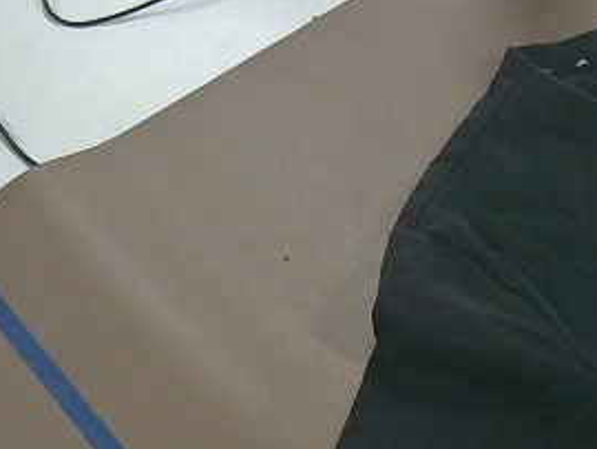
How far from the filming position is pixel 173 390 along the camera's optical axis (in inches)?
17.93

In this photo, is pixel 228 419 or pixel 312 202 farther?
pixel 312 202

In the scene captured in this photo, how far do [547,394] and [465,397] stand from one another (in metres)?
0.036

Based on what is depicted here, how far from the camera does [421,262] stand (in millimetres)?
469

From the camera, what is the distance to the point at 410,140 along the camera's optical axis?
538 mm

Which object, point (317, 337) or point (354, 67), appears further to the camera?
point (354, 67)

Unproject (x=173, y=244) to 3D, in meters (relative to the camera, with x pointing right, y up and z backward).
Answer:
(-0.060, -0.010, -0.502)

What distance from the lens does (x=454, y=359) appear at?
44.8 centimetres

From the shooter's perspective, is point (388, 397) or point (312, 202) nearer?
point (388, 397)

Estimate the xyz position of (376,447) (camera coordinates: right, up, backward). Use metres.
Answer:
(0.034, -0.096, -0.433)

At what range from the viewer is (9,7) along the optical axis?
2.493 feet

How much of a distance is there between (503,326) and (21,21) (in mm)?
453

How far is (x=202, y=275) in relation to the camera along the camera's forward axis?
1.612ft

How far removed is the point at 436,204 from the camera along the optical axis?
500 mm

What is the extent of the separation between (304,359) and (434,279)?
0.069 meters

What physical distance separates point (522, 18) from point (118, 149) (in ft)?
0.779

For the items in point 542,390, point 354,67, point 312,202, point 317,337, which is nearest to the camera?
point 542,390

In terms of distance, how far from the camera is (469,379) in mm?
445

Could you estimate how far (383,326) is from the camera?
453 mm

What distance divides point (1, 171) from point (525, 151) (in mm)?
337

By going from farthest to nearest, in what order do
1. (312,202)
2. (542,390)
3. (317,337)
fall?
(312,202) → (317,337) → (542,390)

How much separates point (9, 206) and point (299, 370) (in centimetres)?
16.8

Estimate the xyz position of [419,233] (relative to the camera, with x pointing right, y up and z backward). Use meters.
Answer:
(0.057, -0.004, -0.484)
